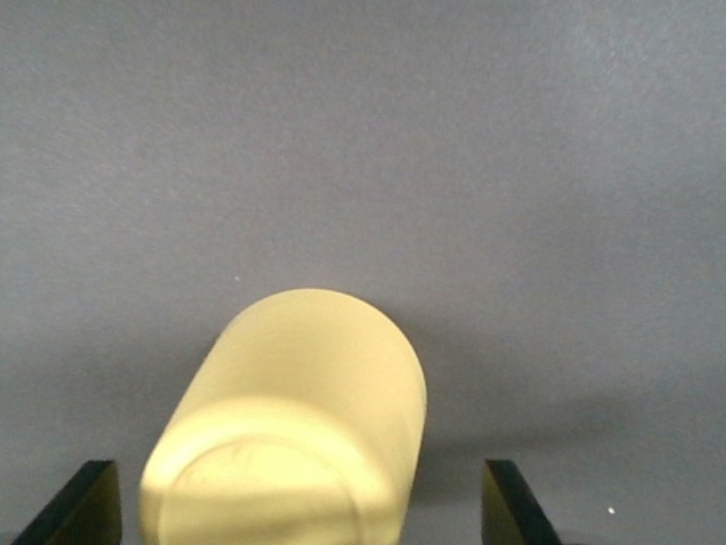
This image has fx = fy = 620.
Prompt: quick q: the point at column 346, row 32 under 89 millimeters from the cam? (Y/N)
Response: N

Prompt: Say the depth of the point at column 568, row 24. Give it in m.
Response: Approx. 0.191 meters

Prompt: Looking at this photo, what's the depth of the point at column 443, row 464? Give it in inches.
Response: Approx. 8.3 inches

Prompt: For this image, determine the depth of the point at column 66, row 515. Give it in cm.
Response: Approx. 12.2 centimeters

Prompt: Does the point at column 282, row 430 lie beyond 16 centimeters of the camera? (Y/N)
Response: N

